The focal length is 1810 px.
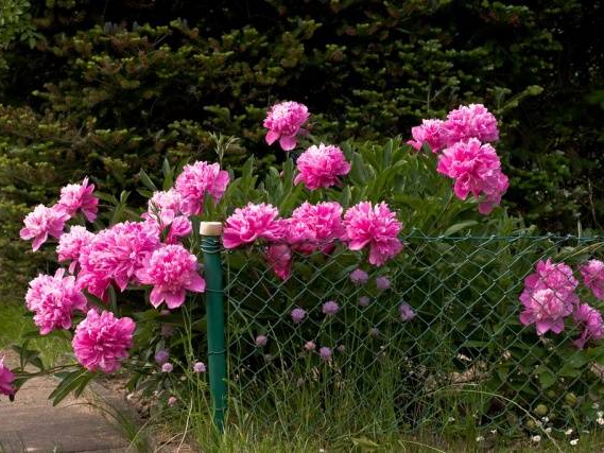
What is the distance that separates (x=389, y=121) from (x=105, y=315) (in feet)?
14.5

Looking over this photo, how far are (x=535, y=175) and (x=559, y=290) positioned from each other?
476 cm

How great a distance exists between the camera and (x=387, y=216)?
18.2 ft

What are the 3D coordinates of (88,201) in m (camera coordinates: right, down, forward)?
(-0.76, -0.09, 6.47)

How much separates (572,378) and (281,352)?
106cm

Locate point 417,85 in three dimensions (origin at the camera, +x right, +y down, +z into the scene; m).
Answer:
(0.62, -0.76, 9.72)

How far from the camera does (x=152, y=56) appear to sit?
8738 mm

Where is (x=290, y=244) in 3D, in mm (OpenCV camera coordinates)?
(-37, 57, 5687)

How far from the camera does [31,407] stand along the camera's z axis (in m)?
6.92

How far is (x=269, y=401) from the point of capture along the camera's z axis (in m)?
6.01

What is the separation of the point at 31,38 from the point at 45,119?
460mm

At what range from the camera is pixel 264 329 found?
587 centimetres

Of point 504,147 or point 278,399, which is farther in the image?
point 504,147

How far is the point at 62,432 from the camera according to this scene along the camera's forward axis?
20.4 feet

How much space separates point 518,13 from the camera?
32.9ft

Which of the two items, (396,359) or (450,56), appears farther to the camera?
(450,56)

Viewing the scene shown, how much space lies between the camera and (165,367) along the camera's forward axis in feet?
18.7

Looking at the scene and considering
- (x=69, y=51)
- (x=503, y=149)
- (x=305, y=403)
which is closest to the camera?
(x=305, y=403)

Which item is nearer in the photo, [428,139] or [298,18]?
[428,139]

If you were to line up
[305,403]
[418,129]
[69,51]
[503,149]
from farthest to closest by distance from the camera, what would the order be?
[503,149], [69,51], [418,129], [305,403]

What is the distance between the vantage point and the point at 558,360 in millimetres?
6281

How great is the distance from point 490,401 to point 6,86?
456 cm

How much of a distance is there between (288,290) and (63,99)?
3.49m
